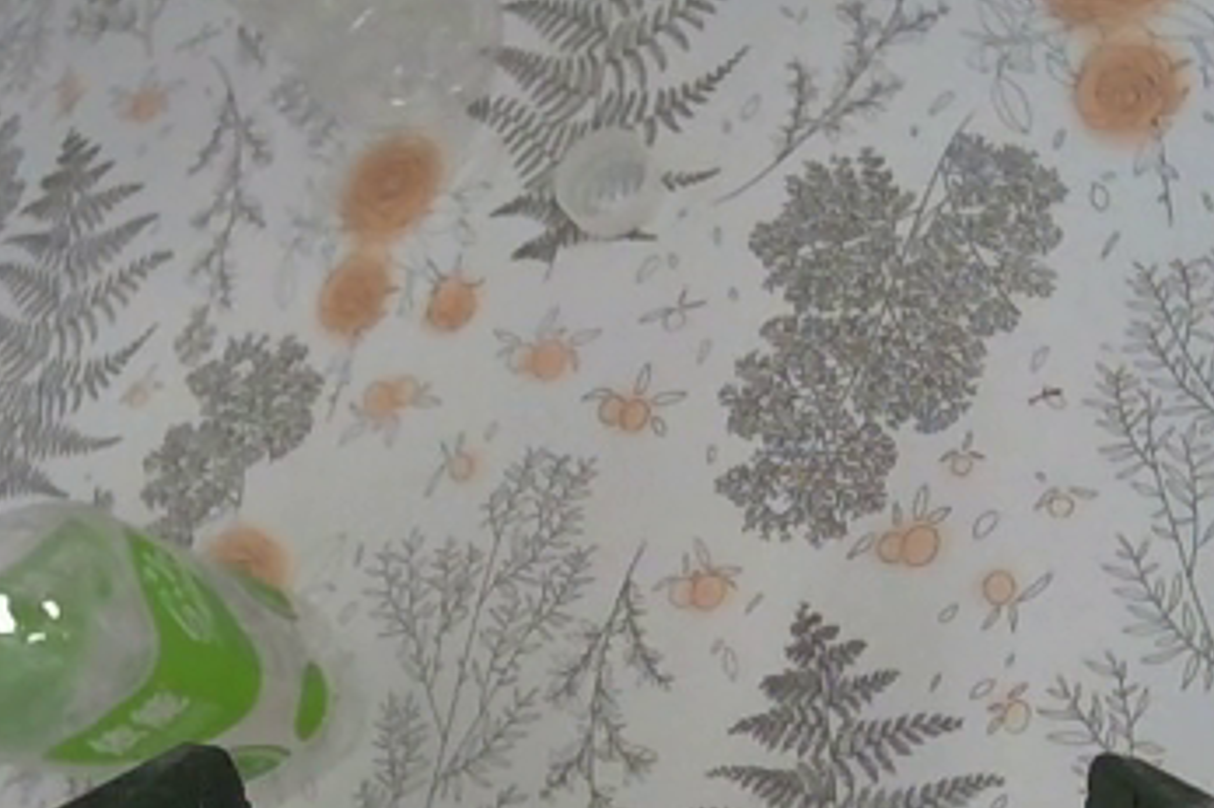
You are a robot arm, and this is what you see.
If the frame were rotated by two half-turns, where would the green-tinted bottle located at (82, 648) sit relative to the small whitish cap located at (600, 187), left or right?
left
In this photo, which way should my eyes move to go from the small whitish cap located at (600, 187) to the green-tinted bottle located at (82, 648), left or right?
left
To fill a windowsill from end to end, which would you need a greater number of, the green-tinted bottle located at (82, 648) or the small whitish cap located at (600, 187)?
the small whitish cap
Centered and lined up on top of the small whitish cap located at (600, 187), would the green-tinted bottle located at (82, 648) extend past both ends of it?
yes
